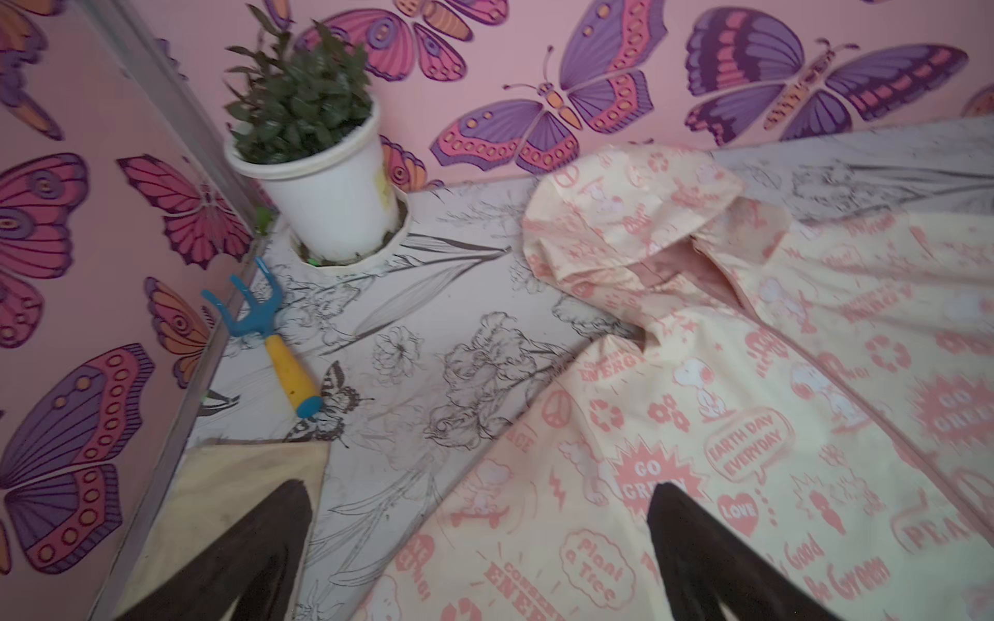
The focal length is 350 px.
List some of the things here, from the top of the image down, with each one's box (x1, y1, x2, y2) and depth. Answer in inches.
1. white potted plant: [225, 5, 400, 264]; 13.5 in
2. beige cloth: [356, 145, 994, 621]; 11.6 in
3. blue yellow garden fork: [202, 258, 323, 418]; 13.1 in
4. beige cloth: [117, 442, 330, 614]; 12.1 in

